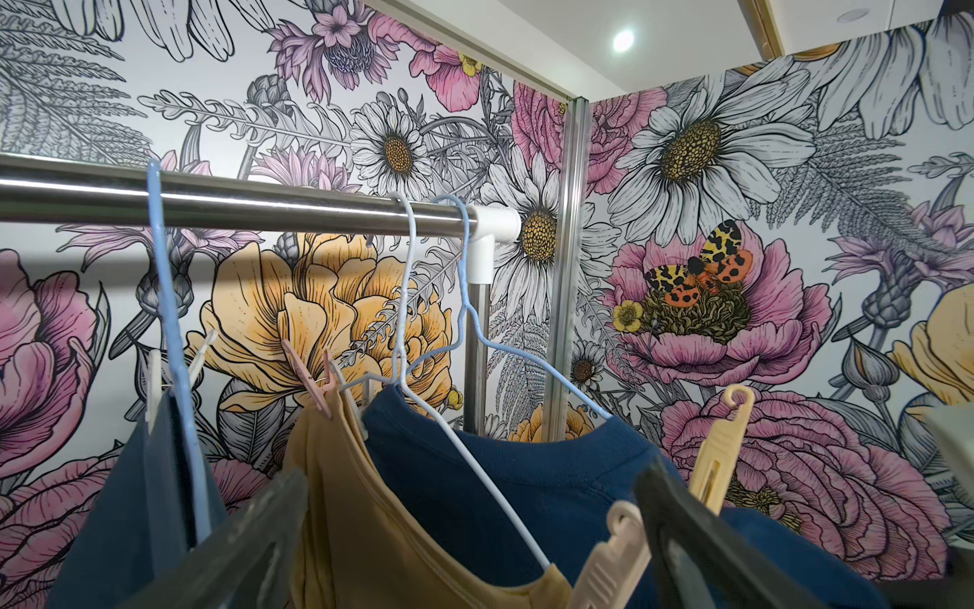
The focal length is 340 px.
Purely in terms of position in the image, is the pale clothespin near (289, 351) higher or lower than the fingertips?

higher

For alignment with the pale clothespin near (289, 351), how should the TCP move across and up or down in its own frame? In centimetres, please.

left by 21.4 / down by 14.3

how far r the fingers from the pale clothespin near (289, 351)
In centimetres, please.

36.5

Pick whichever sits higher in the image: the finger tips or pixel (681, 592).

the finger tips

